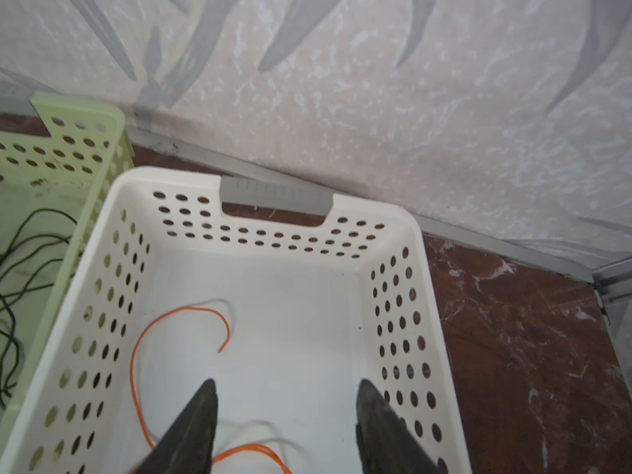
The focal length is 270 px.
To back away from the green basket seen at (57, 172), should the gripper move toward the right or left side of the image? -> Right.
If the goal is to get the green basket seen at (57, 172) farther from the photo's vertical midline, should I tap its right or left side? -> Right.
